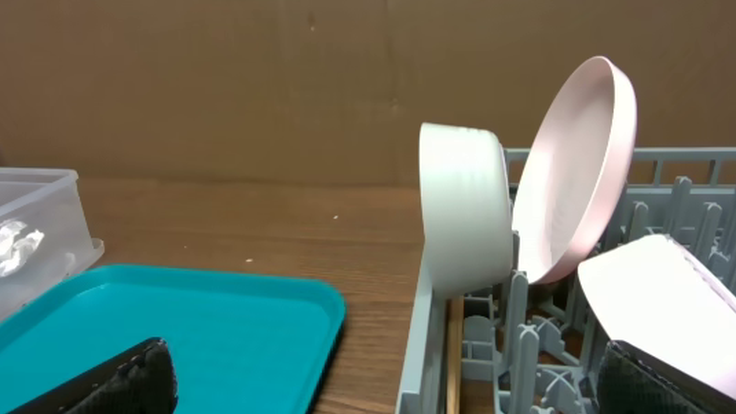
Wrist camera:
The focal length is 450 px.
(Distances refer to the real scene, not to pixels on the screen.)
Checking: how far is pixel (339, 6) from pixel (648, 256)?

The distance is about 0.460 m.

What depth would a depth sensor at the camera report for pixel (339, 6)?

Close to 0.553 m.

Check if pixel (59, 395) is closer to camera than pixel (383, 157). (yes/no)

Yes.

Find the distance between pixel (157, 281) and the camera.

Roughly 0.459 m.

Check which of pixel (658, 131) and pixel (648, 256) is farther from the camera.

Pixel (658, 131), it's more distant.

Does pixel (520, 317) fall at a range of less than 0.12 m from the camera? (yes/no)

No.

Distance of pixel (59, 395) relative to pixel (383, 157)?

roughly 0.576 m

